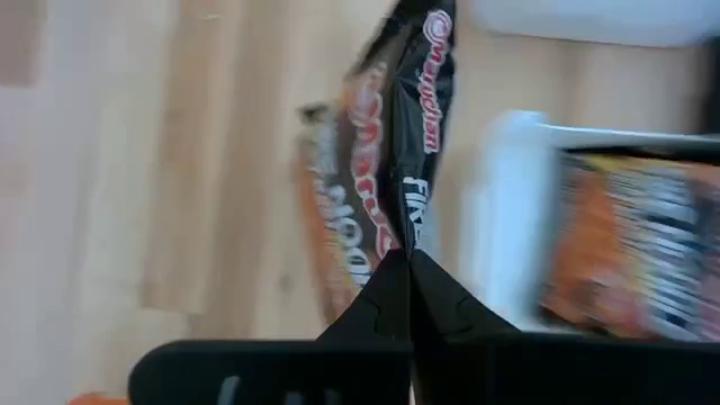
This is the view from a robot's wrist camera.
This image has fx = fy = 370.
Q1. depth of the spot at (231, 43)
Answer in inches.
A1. 10.4 in

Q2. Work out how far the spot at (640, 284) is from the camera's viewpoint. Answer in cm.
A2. 21.4 cm

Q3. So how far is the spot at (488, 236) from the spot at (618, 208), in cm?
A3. 8.3 cm

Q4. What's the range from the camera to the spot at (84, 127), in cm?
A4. 25.7 cm

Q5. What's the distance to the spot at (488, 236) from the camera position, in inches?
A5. 10.7 in

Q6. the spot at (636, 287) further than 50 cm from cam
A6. no

